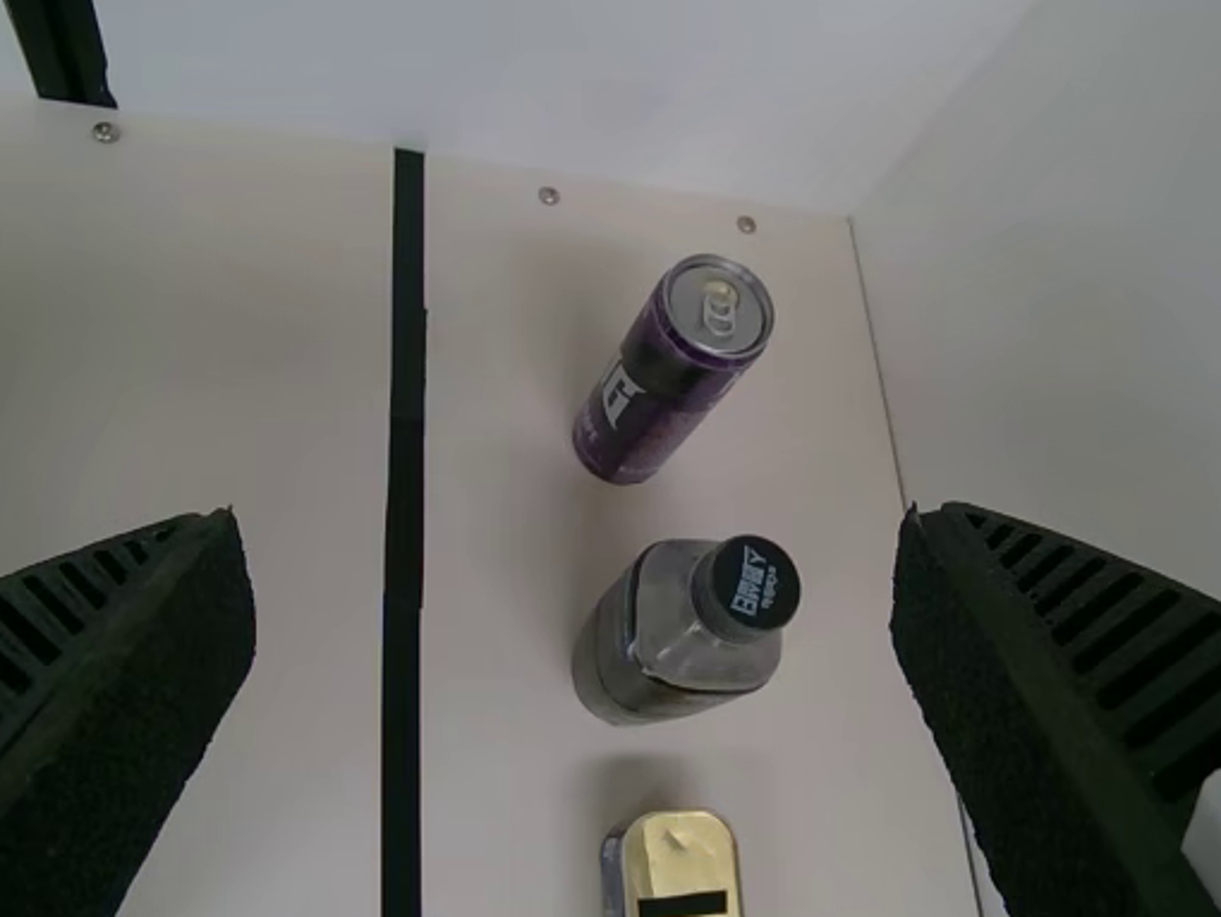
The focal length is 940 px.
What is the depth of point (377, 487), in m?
0.498
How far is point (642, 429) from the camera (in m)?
0.483
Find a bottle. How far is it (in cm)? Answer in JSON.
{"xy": [673, 640], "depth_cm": 38.1}
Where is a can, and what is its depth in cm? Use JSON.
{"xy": [669, 372], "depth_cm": 43.2}
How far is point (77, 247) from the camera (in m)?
0.495
